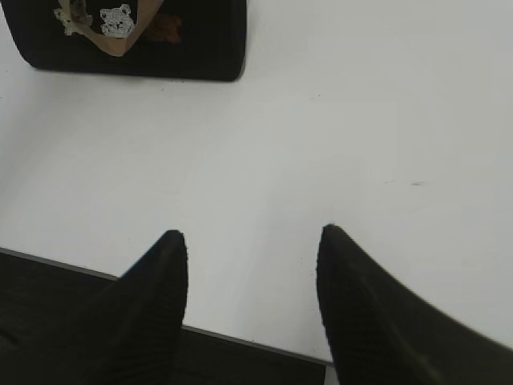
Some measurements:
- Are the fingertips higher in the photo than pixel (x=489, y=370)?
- Yes
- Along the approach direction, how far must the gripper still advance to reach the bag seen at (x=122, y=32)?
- 0.350 metres
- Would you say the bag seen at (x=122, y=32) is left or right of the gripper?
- Left
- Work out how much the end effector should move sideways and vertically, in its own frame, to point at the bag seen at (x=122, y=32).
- Left by 0.133 metres, then up by 0.040 metres
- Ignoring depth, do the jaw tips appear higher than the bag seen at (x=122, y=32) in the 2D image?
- No
